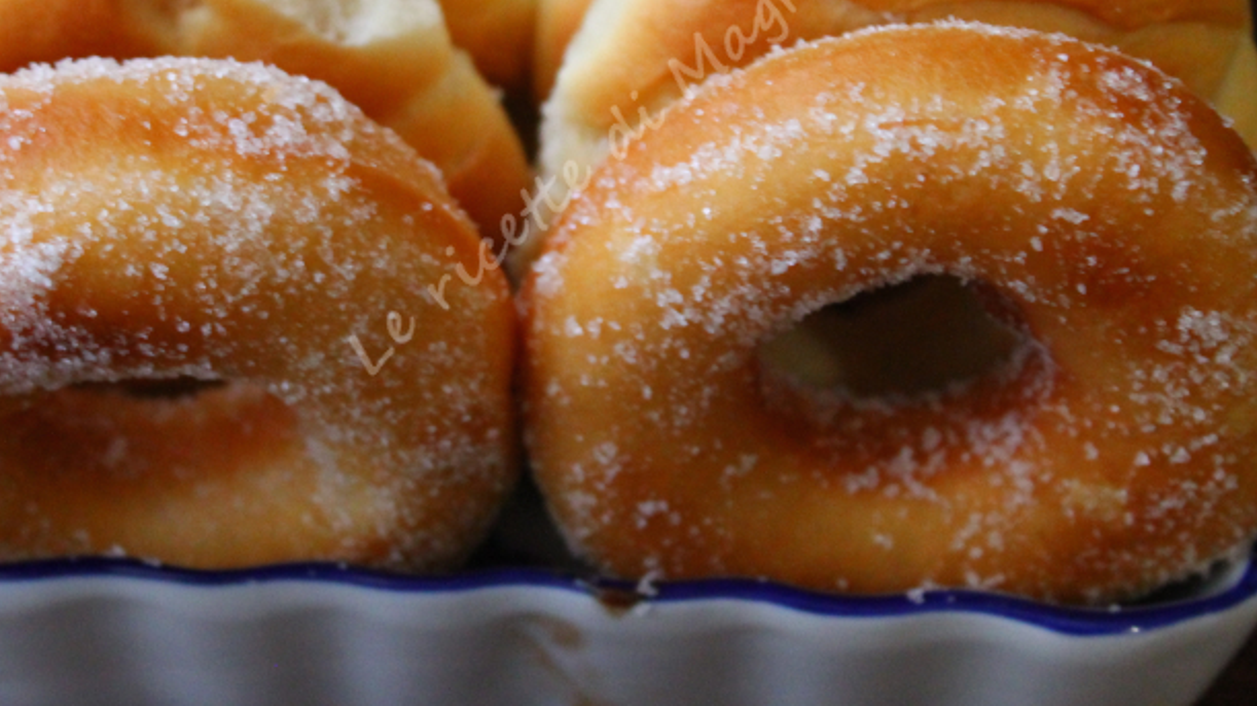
Need to know the nearer one: the donut hole located at <900, 342> or the donut located at <875, 210>.
Answer:
the donut
What's the range from the camera to the blue rim of dish, in cm?
Answer:
24.9 centimetres
Please estimate the real-world length of the donut hole located at <900, 342>, taking its longest visible dimension. (in cm)
Answer:
3.2 centimetres
